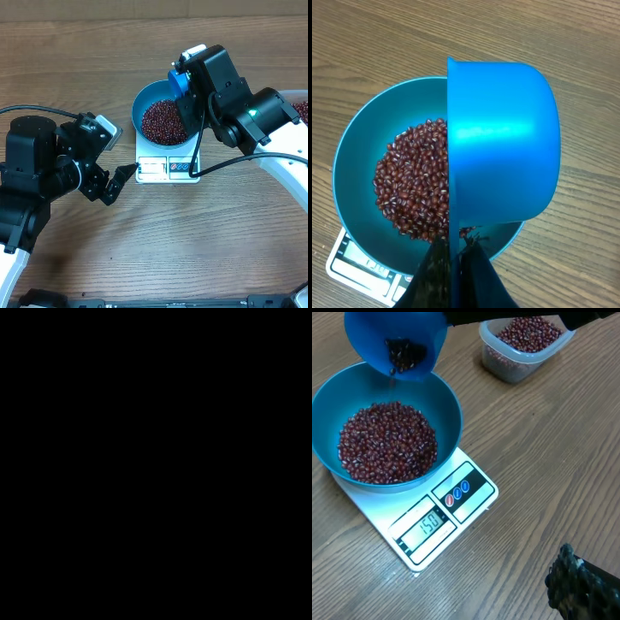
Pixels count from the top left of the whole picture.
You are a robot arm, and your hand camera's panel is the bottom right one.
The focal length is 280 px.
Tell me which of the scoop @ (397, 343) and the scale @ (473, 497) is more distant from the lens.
The scale is farther.
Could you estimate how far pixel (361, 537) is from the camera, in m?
Pixel (361, 537) sits about 0.325 m away.
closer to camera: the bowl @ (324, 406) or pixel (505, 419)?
Looks like the bowl @ (324, 406).
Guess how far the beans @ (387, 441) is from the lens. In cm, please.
The depth is 32.7 cm.
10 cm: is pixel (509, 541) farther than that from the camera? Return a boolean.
true
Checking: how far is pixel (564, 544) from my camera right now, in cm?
37.4 cm.
